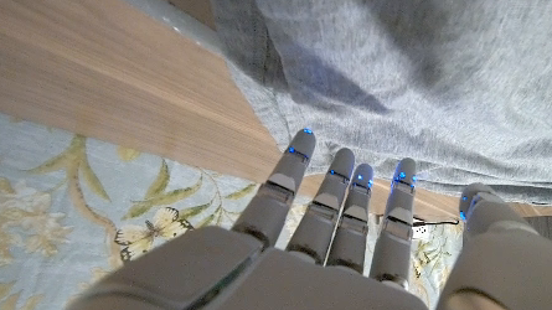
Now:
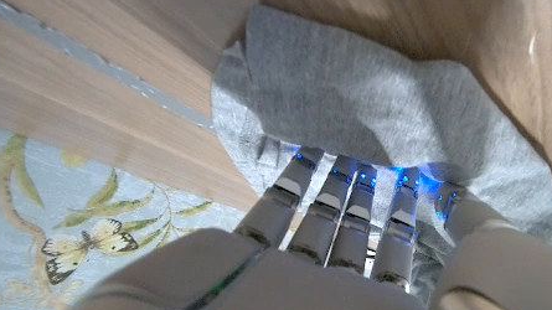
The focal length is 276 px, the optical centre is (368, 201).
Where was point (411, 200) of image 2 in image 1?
moved
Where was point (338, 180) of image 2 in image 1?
moved
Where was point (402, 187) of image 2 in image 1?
moved
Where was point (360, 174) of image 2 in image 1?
moved
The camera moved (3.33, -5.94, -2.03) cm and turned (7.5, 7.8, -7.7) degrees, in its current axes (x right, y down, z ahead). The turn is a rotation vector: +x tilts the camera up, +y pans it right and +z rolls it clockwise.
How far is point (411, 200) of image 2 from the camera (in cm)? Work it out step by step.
Same point in image 1: it moved, so can't triangulate
Depth: about 13.2 cm
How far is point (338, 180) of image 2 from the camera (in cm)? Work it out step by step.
Same point in image 1: it moved, so can't triangulate
Depth: about 12.8 cm
